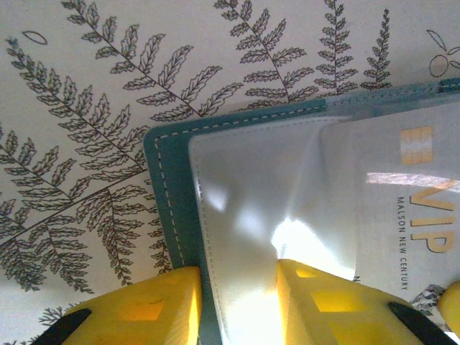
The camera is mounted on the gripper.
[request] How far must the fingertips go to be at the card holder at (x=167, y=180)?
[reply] My estimate: 4.0 centimetres.
